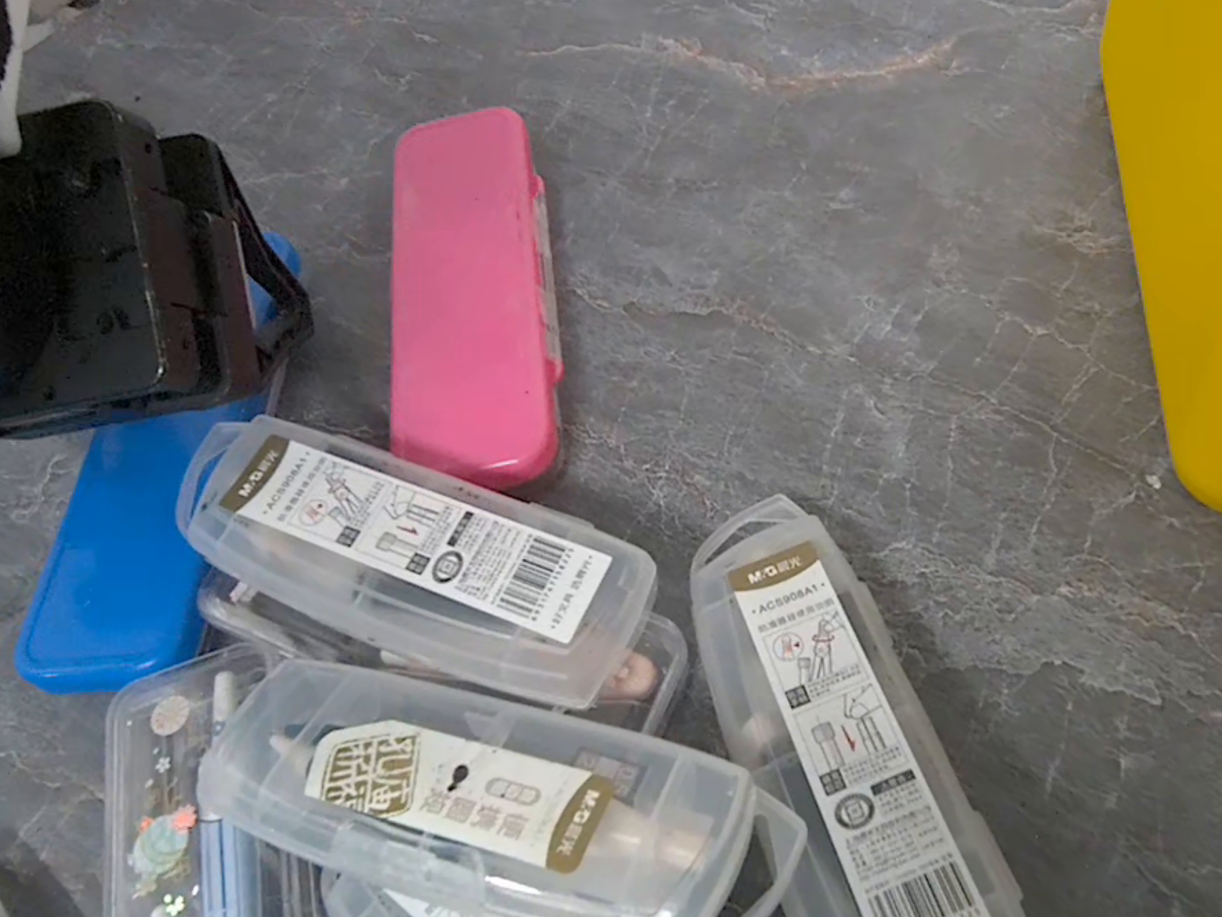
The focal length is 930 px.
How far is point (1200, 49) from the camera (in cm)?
24.9
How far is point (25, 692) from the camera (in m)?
0.28
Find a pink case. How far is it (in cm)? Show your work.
Position in the image: (475, 356)
Edges: (391, 298), (553, 298)
Size in the image = 553 - 391 = 162 px
Actual size ≈ 5.7 cm
Depth = focal length × actual size / size in the image = 930 × 5.7 / 162 = 32.7 cm
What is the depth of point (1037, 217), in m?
0.34
